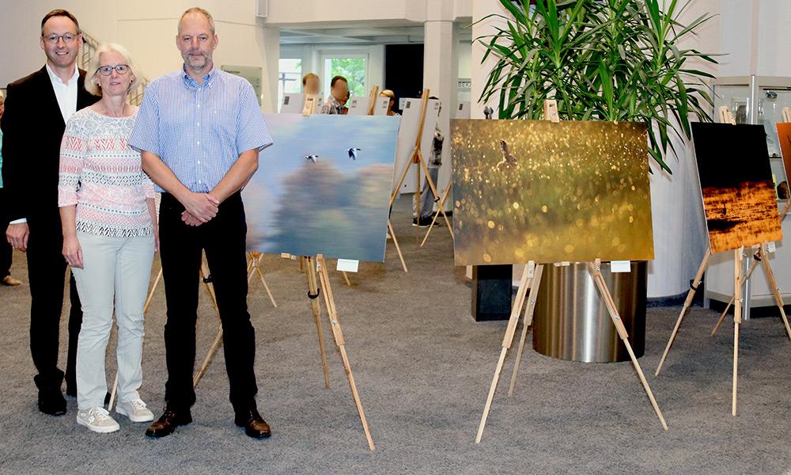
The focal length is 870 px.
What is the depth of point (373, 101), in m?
8.352
